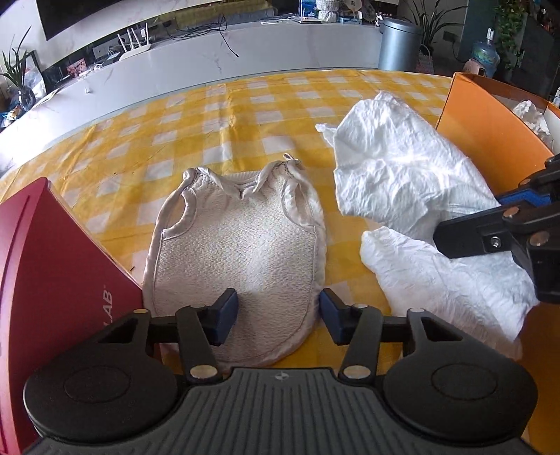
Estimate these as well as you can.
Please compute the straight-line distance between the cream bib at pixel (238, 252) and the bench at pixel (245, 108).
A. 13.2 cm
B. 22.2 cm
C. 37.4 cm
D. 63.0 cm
B. 22.2 cm
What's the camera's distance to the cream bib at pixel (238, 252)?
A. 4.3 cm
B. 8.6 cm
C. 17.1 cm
C. 17.1 cm
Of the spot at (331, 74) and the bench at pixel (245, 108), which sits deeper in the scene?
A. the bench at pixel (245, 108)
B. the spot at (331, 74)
B. the spot at (331, 74)
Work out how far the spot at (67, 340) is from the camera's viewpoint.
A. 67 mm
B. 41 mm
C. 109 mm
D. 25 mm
A. 67 mm
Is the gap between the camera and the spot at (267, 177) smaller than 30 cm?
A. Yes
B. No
A. Yes
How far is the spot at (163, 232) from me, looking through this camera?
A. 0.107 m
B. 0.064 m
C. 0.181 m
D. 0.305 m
C. 0.181 m
